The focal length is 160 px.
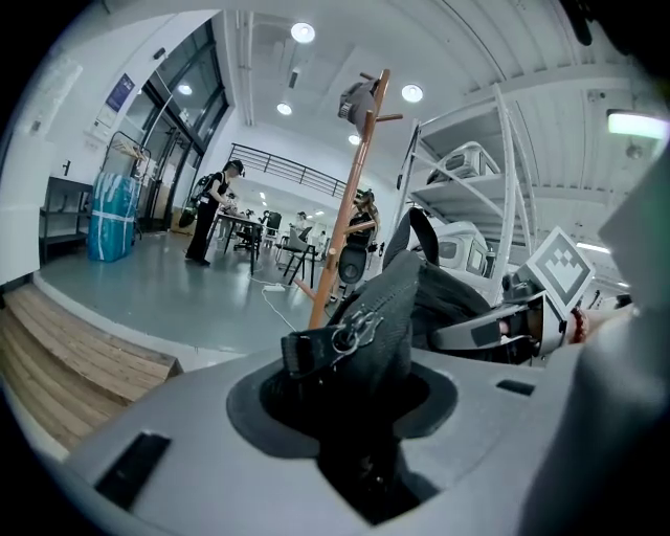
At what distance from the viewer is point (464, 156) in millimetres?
508

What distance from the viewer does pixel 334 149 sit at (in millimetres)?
5513

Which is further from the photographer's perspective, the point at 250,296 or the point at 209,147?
the point at 209,147

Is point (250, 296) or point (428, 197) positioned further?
point (250, 296)

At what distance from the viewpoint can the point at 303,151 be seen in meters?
5.19

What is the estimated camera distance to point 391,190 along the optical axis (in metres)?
6.19

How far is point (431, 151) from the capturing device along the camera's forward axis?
0.87 meters

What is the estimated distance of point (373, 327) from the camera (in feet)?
0.24

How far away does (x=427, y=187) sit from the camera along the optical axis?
734 millimetres

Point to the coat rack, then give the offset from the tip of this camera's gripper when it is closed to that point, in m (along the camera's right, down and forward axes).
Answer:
(340, 225), offset (0.003, -0.161, 0.313)

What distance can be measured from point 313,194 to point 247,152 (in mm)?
2959

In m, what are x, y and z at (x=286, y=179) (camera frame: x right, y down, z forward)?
(-1.892, -3.206, 5.357)

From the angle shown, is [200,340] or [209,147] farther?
[209,147]

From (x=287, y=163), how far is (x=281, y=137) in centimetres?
108.1

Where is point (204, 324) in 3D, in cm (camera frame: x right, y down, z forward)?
(-86.0, 38.6, 81.6)

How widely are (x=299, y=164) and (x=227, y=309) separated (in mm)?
5933

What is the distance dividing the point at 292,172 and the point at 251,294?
5.46 metres

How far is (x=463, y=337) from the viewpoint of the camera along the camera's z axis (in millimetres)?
121
